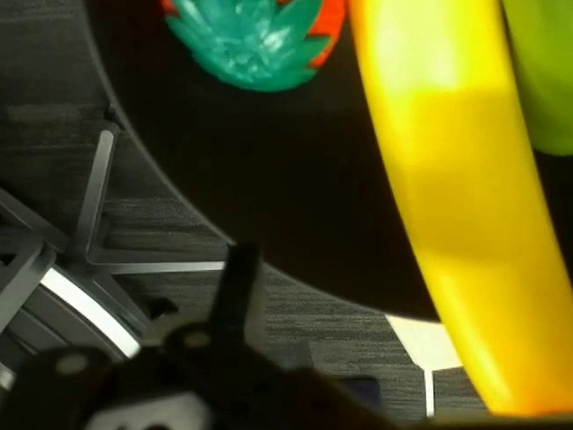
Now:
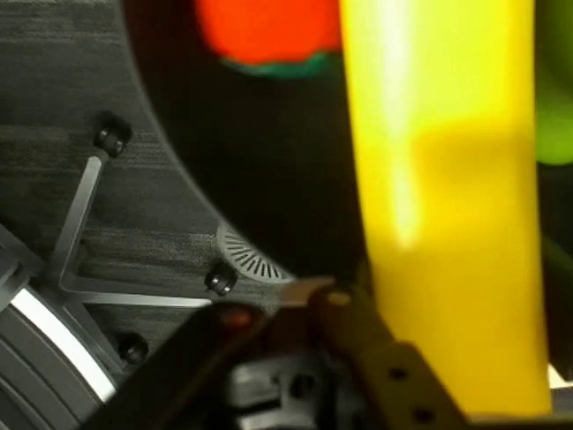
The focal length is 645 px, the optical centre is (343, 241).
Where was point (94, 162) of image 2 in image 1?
[107, 135]
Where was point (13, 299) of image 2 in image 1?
[42, 279]
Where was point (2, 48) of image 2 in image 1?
[3, 28]
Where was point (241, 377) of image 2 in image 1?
moved
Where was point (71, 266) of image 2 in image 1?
[95, 239]
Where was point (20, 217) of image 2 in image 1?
[42, 195]
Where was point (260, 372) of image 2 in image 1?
moved
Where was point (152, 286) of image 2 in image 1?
[176, 253]
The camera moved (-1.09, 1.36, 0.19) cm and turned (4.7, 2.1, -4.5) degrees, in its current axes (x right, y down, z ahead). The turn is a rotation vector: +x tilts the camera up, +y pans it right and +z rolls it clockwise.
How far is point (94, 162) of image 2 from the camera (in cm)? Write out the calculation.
In image 1: (107, 135)
Lens distortion: small
With the camera's turn undone = (107, 135) rotated by (-4.7, -2.1, 4.5) degrees = (90, 169)
Shift in y = 169 − 162 = 7 px, too small to triangulate
Estimated depth ≈ 124.8 cm
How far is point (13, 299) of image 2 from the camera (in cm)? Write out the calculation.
In image 1: (42, 279)
Lens distortion: small
With the camera's turn undone = (42, 279) rotated by (-4.7, -2.1, 4.5) degrees = (6, 308)
Shift in y = 308 − 299 = 9 px, too small to triangulate
Estimated depth ≈ 98.8 cm
